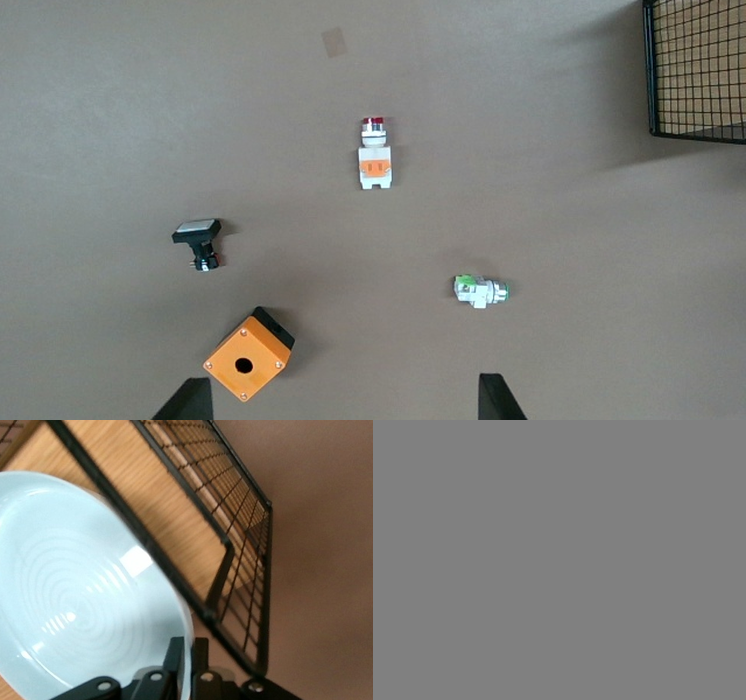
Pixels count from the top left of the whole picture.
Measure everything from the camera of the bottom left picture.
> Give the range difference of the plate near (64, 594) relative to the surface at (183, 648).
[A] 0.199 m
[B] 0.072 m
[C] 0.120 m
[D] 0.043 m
D
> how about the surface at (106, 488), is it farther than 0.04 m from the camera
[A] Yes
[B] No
A
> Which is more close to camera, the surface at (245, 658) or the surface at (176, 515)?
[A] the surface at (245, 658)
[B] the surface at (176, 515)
A
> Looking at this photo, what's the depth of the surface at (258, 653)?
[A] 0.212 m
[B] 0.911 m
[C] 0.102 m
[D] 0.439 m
C
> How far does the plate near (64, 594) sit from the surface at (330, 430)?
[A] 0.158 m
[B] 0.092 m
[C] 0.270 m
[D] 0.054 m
C
